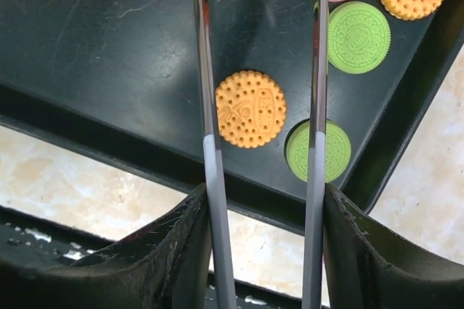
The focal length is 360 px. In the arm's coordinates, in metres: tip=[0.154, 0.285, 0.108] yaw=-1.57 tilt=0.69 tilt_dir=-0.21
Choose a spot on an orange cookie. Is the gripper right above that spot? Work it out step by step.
Orange cookie: at (250, 109)
Going straight down, the gripper lands at: (249, 148)
Offset right in the picture ≈ 0.000 m
Offset up in the picture ≈ 0.026 m
Picture right, in the arm's axes = (cos(yaw), sin(yaw)) = (cos(-1.57), sin(-1.57)) = (0.001, -1.000)
Picture up, in the arm's axes = (-sin(yaw), cos(yaw)) = (1.000, 0.001)
Move = offset right × picture right + offset up × picture up = 0.000 × (0.001, -1.000) + 0.026 × (1.000, 0.001) = (0.026, 0.000) m
New position = tip + move = (0.154, 0.285) + (0.026, 0.000) = (0.180, 0.285) m
Length of the move = √(0.026² + 0.000²) = 0.026 m
Lined up (within 0.02 m)? 0.026 ≥ 0.02, so no
